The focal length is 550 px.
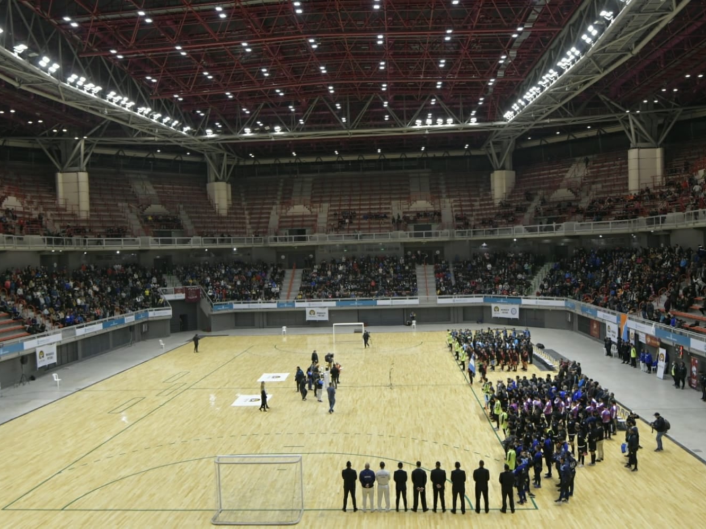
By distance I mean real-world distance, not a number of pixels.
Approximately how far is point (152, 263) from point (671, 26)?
42.7m

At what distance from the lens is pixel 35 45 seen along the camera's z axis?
26.3 m

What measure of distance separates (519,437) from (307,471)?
6185 mm

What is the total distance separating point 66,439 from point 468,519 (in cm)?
1472

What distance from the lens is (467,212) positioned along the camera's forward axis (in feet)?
180

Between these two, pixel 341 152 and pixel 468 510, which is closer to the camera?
pixel 468 510

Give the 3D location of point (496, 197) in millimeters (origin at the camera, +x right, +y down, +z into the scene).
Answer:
(14299, -6685, 54694)

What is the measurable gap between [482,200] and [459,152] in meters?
7.13

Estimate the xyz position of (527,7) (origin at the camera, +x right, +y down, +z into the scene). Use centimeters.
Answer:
(814, -1197, 2564)

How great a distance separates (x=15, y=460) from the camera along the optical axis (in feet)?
58.7

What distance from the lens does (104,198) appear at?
168 ft

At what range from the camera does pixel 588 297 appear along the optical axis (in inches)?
1467

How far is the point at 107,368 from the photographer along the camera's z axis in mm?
32078

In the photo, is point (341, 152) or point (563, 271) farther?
point (341, 152)

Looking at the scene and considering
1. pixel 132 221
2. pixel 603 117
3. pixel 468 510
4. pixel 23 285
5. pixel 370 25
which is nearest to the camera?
pixel 468 510

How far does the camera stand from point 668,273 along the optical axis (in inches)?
1244

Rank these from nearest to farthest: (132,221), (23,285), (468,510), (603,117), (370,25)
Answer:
(468,510), (370,25), (23,285), (603,117), (132,221)

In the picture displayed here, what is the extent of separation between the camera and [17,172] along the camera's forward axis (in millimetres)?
47628

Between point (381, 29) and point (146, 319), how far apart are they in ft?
89.0

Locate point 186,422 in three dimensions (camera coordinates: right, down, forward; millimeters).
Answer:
(-6445, 6113, 21523)

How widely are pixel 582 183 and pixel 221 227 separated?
34.5 m

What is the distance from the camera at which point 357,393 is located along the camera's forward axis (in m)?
25.2

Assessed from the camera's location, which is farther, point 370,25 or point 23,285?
point 23,285
